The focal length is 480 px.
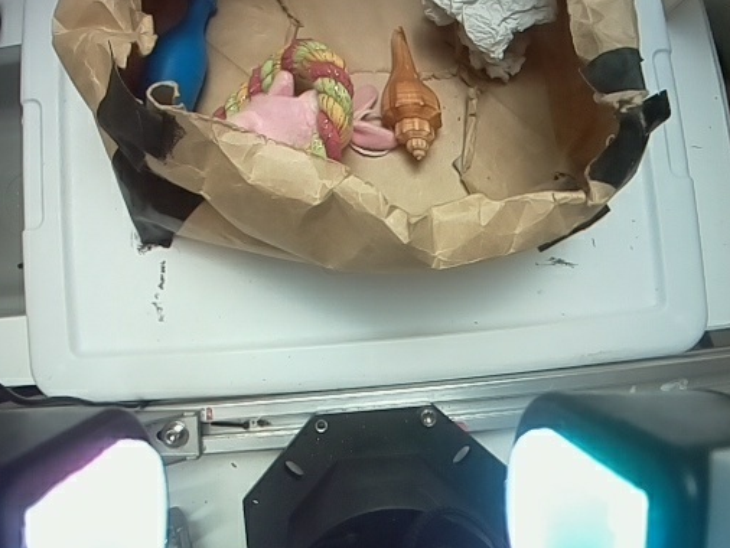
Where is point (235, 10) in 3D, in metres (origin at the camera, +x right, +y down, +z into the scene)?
(-0.080, -0.165, 0.285)

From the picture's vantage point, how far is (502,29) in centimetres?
24.6

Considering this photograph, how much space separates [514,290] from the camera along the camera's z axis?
0.28 m

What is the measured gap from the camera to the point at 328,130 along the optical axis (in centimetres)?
23.7

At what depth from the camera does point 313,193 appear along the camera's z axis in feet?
0.57

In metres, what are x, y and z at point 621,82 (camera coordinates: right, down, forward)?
(0.102, -0.076, 0.190)

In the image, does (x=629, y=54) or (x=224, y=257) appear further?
(x=224, y=257)

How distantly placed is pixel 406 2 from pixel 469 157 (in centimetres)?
10.8

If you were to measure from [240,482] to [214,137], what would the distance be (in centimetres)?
20.1

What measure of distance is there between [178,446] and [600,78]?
282 mm

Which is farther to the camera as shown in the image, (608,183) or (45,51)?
(45,51)

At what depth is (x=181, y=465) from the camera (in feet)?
0.89

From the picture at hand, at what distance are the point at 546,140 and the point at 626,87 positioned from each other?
0.10 m

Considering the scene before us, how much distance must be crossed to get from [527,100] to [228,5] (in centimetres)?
19.4

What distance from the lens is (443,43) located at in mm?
294

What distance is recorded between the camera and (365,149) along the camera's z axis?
0.939ft

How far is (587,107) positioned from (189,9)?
24.0cm

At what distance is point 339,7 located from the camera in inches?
11.52

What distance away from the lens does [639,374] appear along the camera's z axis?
0.945ft

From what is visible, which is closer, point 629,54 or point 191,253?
point 629,54

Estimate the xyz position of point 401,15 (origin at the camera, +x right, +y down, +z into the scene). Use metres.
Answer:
(0.024, -0.162, 0.295)
